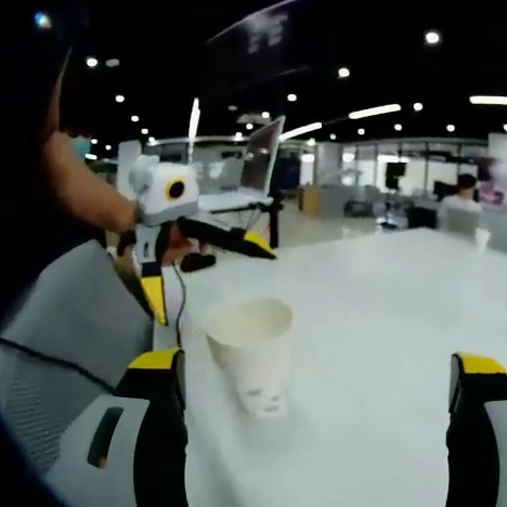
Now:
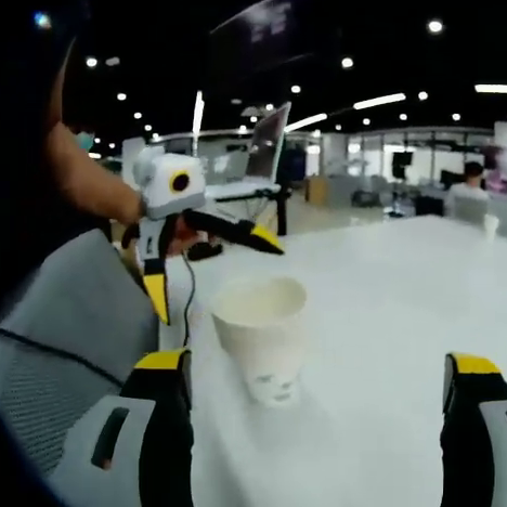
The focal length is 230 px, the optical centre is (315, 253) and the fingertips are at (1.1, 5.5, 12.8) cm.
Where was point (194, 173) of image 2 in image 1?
[189, 182]
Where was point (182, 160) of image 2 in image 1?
[177, 169]
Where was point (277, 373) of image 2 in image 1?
[266, 387]
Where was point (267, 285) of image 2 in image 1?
[254, 307]
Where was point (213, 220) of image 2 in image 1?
[207, 227]
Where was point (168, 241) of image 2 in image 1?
[163, 248]
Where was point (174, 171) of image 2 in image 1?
[170, 179]
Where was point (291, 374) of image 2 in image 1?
[280, 388]
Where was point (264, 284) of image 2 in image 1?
[252, 306]
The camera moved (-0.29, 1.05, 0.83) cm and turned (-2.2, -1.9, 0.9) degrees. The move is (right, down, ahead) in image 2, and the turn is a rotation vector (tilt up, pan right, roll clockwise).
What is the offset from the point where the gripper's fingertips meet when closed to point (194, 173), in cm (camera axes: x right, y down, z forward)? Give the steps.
In image 1: (189, 182)
Lens distortion: too large to triangulate
Depth ≈ 21.8 cm
Right of the camera ≈ -13.4 cm
Down from the camera ≈ -8.9 cm
Offset = (right, down, depth) - fingertips = (-13.4, -8.9, 21.8) - (1.1, 5.5, 12.8) = (-14.5, -14.4, 9.0) cm
Would closing now pinch that exact spot? no
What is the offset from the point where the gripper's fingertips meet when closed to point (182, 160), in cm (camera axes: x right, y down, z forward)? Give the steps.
In image 1: (177, 169)
Lens distortion: too large to triangulate
Depth ≈ 20.5 cm
Right of the camera ≈ -14.5 cm
Down from the camera ≈ -10.1 cm
Offset = (right, down, depth) - fingertips = (-14.5, -10.1, 20.5) - (1.1, 5.5, 12.8) = (-15.6, -15.6, 7.7) cm
Would closing now pinch that exact spot? no
